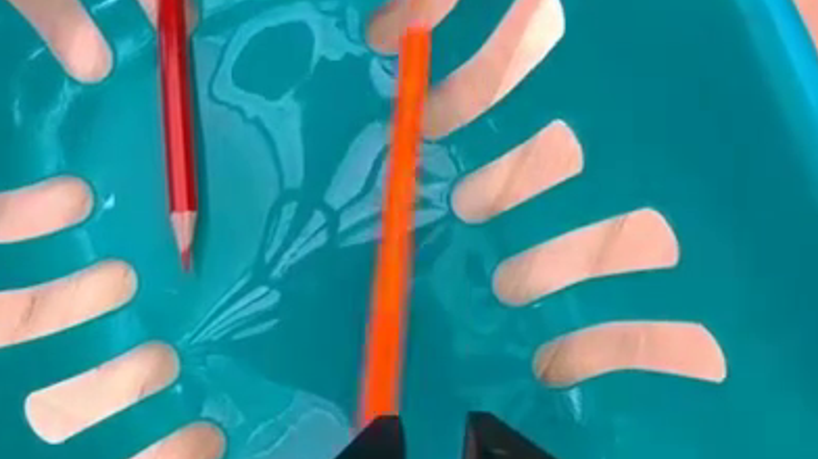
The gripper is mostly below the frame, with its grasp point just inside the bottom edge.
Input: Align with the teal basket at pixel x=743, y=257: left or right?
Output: Right
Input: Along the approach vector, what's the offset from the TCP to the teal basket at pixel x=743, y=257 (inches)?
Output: 0.5 in
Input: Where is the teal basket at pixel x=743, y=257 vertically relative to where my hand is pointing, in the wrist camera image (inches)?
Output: Up: 1.1 in
